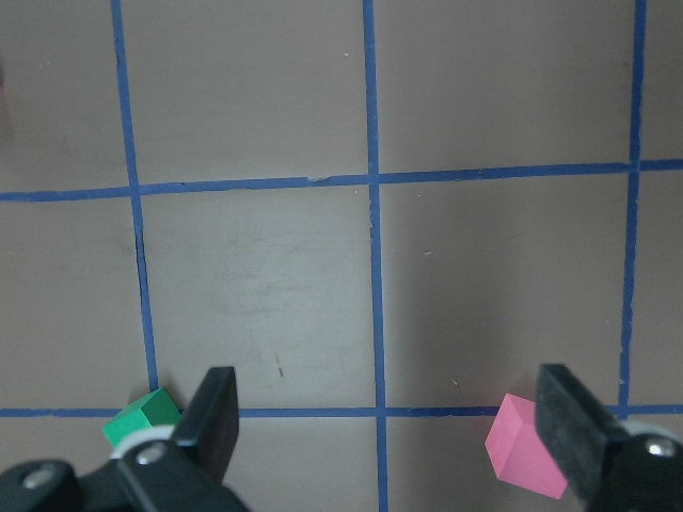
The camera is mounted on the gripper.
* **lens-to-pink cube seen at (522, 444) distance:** 0.443 m
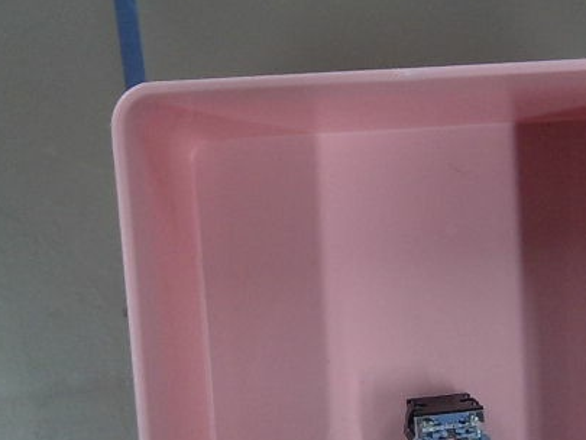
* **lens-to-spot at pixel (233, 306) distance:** 0.325 m
